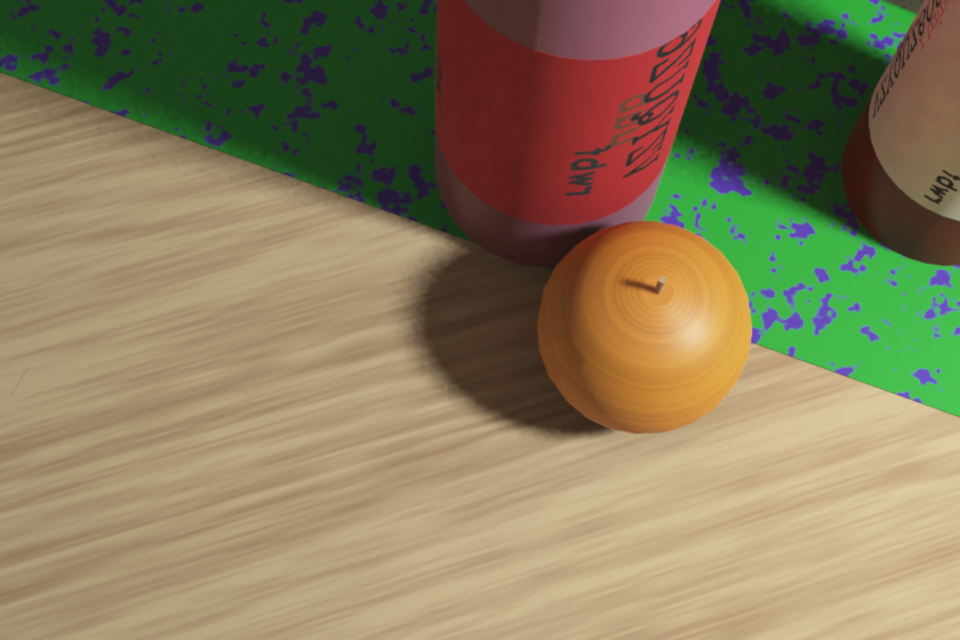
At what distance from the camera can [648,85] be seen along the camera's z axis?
1.499ft

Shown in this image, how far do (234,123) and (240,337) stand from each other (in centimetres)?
9.0

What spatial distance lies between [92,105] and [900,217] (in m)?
0.315

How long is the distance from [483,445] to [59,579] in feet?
0.516

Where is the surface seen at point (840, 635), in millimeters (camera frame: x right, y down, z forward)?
(127, 111, 534)

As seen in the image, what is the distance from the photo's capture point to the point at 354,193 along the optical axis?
0.587 meters

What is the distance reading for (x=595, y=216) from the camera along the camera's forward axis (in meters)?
0.539

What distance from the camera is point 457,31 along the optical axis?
18.09 inches

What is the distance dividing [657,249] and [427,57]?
0.152 m

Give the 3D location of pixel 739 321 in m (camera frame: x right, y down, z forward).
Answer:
(0.088, 0.001, 0.513)

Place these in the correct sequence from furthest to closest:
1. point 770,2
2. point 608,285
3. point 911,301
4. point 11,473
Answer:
point 770,2
point 911,301
point 11,473
point 608,285

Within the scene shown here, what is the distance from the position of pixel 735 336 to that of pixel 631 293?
0.130 ft

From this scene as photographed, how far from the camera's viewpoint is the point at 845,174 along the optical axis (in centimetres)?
59.2

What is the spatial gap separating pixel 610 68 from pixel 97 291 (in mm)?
233

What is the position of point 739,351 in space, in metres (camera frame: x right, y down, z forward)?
(0.088, 0.011, 0.515)

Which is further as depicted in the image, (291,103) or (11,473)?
(291,103)

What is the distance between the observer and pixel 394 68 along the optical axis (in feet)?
1.991

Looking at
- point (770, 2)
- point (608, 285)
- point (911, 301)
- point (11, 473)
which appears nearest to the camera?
point (608, 285)

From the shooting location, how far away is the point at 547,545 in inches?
21.32

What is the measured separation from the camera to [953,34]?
476 mm

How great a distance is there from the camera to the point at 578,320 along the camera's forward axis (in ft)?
1.664

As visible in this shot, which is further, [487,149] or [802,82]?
[802,82]

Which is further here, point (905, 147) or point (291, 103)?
point (291, 103)
